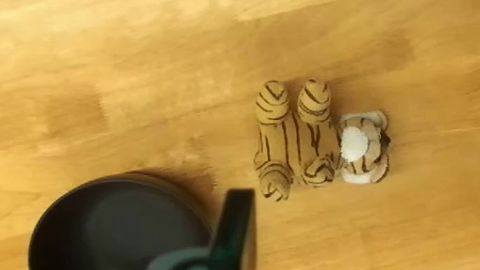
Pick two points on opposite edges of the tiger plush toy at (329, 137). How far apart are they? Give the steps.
Actual size ≈ 11.8 cm
Endpoints: (258, 141), (385, 135)
Size in the image = √((385 - 258)² + (141 - 135)²) = 127 px
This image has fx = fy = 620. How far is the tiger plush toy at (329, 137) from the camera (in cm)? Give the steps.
Depth = focal length × actual size / size in the image = 620 × 11.8 / 127 = 57.6 cm
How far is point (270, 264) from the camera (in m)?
0.65
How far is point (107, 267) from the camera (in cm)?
64.3
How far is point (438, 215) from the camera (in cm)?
64.1
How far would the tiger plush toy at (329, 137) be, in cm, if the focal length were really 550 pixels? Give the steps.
Depth = focal length × actual size / size in the image = 550 × 11.8 / 127 = 51.1 cm
